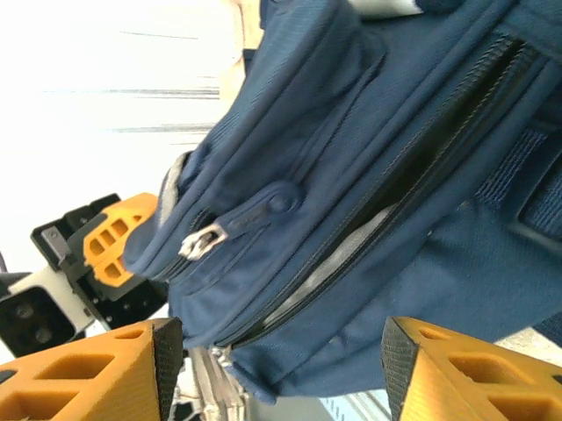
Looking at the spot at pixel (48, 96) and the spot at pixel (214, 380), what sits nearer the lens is the spot at pixel (48, 96).
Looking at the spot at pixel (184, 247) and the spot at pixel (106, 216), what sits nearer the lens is the spot at pixel (184, 247).
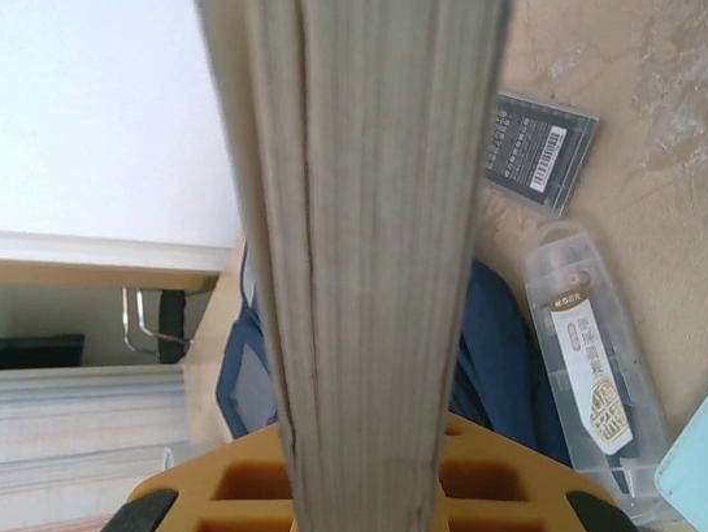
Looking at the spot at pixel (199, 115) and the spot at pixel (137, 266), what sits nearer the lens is the spot at pixel (199, 115).
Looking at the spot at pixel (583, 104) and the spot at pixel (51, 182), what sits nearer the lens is the spot at pixel (583, 104).
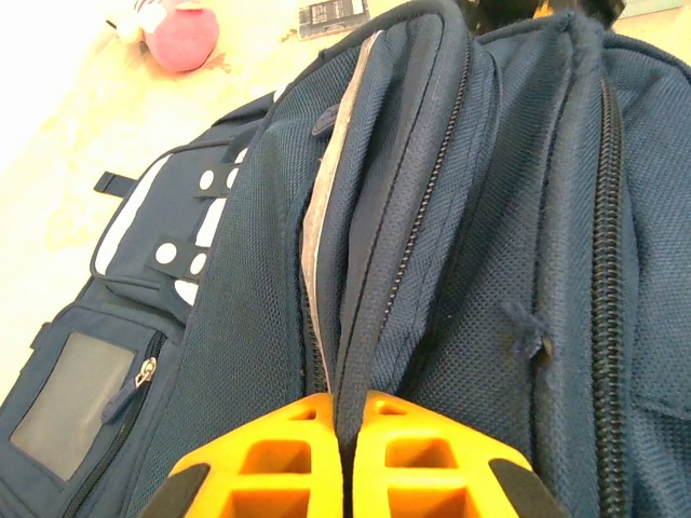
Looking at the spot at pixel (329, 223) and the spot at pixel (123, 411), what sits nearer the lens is the spot at pixel (329, 223).
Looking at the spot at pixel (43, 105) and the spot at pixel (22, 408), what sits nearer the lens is the spot at pixel (22, 408).
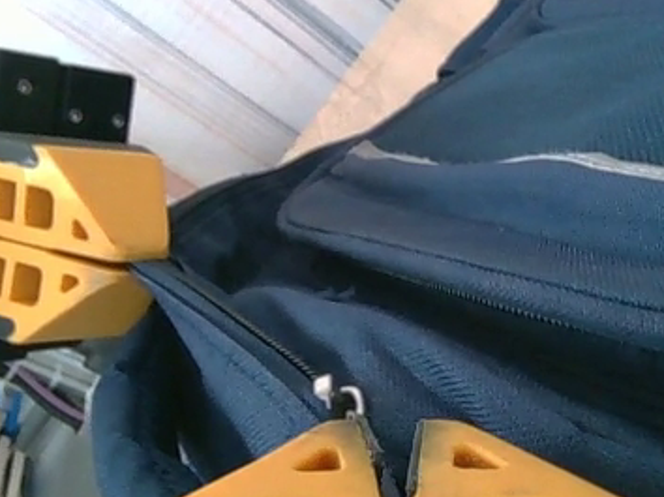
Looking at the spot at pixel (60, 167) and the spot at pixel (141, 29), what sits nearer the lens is the spot at pixel (60, 167).
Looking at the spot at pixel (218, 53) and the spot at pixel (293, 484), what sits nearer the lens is the spot at pixel (293, 484).
